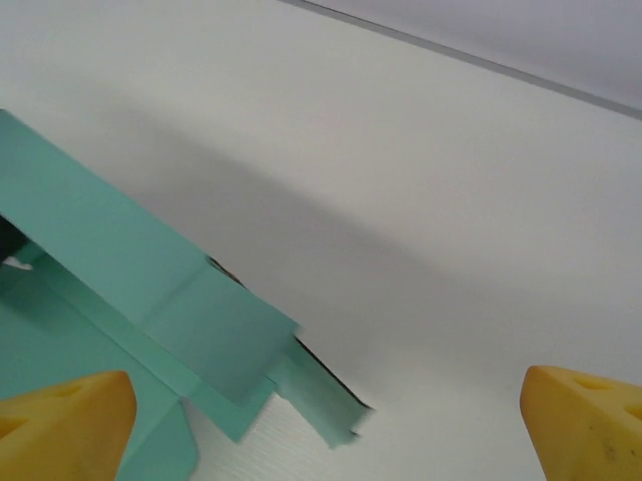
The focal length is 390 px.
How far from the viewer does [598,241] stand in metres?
0.342

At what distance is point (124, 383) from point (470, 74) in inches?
17.86

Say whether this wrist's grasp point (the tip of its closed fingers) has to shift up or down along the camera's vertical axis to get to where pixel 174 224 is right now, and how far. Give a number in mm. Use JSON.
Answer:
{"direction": "up", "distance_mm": 48}

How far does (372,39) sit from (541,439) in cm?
45.7

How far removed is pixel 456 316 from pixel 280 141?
224mm

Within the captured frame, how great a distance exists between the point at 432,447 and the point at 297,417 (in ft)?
0.309

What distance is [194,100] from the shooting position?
0.398 metres

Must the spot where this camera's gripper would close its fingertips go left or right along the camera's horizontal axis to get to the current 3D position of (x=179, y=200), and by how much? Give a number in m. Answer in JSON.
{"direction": "left", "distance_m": 0.128}

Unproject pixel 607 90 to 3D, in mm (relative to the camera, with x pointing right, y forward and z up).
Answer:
(296, 403, 155)

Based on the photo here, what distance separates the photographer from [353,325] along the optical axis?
300 millimetres

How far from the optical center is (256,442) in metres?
0.261

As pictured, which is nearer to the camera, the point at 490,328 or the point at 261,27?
the point at 490,328

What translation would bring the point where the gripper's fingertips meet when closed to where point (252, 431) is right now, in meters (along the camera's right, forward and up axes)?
(-0.049, 0.170, -0.094)

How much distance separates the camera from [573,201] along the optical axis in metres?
0.359

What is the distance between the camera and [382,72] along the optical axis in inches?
16.82

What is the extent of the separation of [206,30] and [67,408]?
472mm

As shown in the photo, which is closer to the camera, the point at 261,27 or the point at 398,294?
the point at 398,294

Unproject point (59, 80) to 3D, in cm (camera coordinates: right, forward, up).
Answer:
(-27.5, 40.4, 16.6)

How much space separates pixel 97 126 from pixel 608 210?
1.606 ft

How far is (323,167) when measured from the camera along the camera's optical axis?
36.6 cm

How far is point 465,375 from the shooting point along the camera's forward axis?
0.937ft

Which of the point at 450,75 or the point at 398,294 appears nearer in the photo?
the point at 398,294

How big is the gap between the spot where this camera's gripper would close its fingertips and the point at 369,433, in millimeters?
200

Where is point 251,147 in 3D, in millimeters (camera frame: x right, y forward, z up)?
(-69, 373, 88)

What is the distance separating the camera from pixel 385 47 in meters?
0.446
